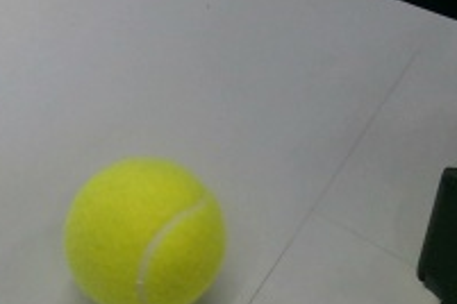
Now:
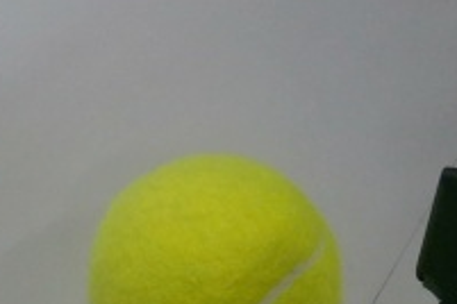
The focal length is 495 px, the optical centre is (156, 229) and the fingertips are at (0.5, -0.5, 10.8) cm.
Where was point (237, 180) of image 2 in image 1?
[147, 166]
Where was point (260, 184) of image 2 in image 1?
[161, 168]
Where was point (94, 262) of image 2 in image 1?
[65, 226]
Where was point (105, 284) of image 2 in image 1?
[72, 236]
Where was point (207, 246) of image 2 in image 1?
[127, 201]
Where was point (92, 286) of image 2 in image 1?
[65, 243]
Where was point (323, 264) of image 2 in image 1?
[203, 212]
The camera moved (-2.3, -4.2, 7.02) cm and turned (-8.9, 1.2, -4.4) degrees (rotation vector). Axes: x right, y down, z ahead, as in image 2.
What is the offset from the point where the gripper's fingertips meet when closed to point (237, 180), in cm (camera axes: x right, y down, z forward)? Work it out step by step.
Same point in image 1: (147, 166)
Lens distortion: small
With the camera's turn undone = (147, 166) rotated by (8.9, -1.2, 4.4) degrees = (144, 85)
Parallax in y = 85 − 180 = -95 px
Pixels from centre = 85 − 229 = -144 px
Depth = (focal length × move down − pixels from centre × move ahead) ÷ parallax = (495 × (-4.2) − (-144) × 7.02) ÷ (-95) = (-2079 − (-1010.88)) ÷ (-95) = -1068.12 ÷ (-95) = 11.2 cm
Right of the camera = (x − centre x) × depth ÷ focal length = (237 − 156) × 11.2 ÷ 495 = 1.8 cm
Down from the camera = (y − centre y) × depth ÷ focal length = (180 − 229) × 11.2 ÷ 495 = -1.1 cm
From the fingertips = (right, down, depth) − fingertips = (1.8, -1.1, 11.2) − (0.5, -0.5, 10.8) = (1.3, -0.6, 0.4) cm
Between the fingers? maybe
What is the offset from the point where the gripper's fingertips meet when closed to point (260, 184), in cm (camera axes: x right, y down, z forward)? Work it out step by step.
Same point in image 1: (161, 168)
Lens distortion: small
With the camera's turn undone = (161, 168) rotated by (8.9, -1.2, 4.4) degrees = (158, 88)
Parallax in x = 158 − 260 = -102 px
Pixels from centre = 158 − 156 = 2 px
Depth = (focal length × move right − pixels from centre × move ahead) ÷ parallax = (495 × (-2.3) − 2 × 7.02) ÷ (-102) = (-1138.5 − 14.04) ÷ (-102) = -1152.54 ÷ (-102) = 11.3 cm
Right of the camera = (x − centre x) × depth ÷ focal length = (260 − 156) × 11.3 ÷ 495 = 2.4 cm
Down from the camera = (y − centre y) × depth ÷ focal length = (184 − 229) × 11.3 ÷ 495 = -1.0 cm
From the fingertips = (right, down, depth) − fingertips = (2.4, -1.0, 11.3) − (0.5, -0.5, 10.8) = (1.9, -0.5, 0.5) cm
Between the fingers? maybe
